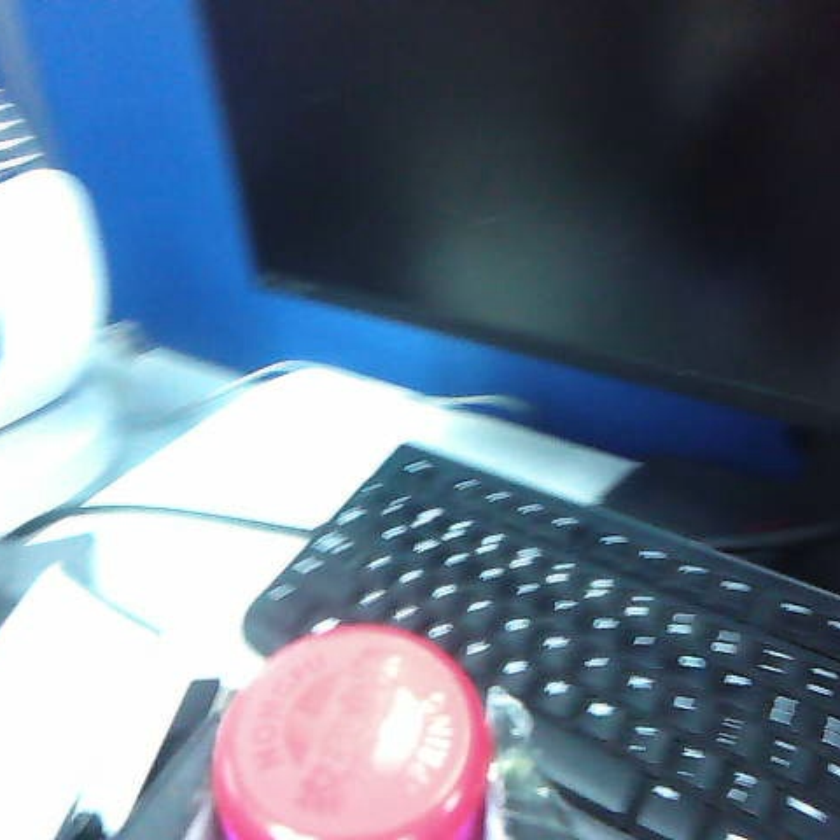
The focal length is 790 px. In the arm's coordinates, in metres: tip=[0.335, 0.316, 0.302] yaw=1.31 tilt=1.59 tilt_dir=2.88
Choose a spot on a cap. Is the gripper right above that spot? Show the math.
Cap: at (357, 739)
Going straight down, the gripper lands at: (361, 726)
Error right in the image ≈ 0.002 m
Error up in the image ≈ -0.011 m
Image right, in the arm's axes = (cos(yaw), sin(yaw)) = (cos(1.31), sin(1.31)) = (0.258, 0.966)
Image up, in the arm's axes = (-sin(yaw), cos(yaw)) = (-0.966, 0.258)
Move = error right * image right + error up * image up = 0.002 * (0.258, 0.966) + (-0.011) * (-0.966, 0.258) = (0.011, -0.001) m
Goal = tip + move = (0.335, 0.316) + (0.011, -0.001) = (0.346, 0.315) m
Distance to move = sqrt(0.011^2 + (-0.001)^2) = 0.011 m
Lined up (within 0.02 m)? 0.011 < 0.02, so yes
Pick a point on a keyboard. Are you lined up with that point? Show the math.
Keyboard: at (714, 699)
Going straight down, the gripper lands at: (361, 726)
Error right in the image ≈ 0.108 m
Error up in the image ≈ 0.157 m
Image right, in the arm's axes = (cos(yaw), sin(yaw)) = (cos(1.31), sin(1.31)) = (0.258, 0.966)
Image up, in the arm's axes = (-sin(yaw), cos(yaw)) = (-0.966, 0.258)
Move = error right * image right + error up * image up = 0.108 * (0.258, 0.966) + 0.157 * (-0.966, 0.258) = (-0.124, 0.145) m
Goal = tip + move = (0.335, 0.316) + (-0.124, 0.145) = (0.211, 0.461) m
Distance to move = sqrt((-0.124)^2 + 0.145^2) = 0.191 m
Lined up (within 0.02 m)? 0.191 >= 0.02, so no
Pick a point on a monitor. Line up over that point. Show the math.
Monitor: at (707, 200)
Going straight down, the gripper lands at: (361, 726)
Error right in the image ≈ 0.096 m
Error up in the image ≈ 0.206 m
Image right, in the arm's axes = (cos(yaw), sin(yaw)) = (cos(1.31), sin(1.31)) = (0.258, 0.966)
Image up, in the arm's axes = (-sin(yaw), cos(yaw)) = (-0.966, 0.258)
Move = error right * image right + error up * image up = 0.096 * (0.258, 0.966) + 0.206 * (-0.966, 0.258) = (-0.174, 0.146) m
Goal = tip + move = (0.335, 0.316) + (-0.174, 0.146) = (0.161, 0.462) m
Distance to move = sqrt((-0.174)^2 + 0.146^2) = 0.227 m
Lined up already (within 0.02 m)? 0.227 >= 0.02, so no
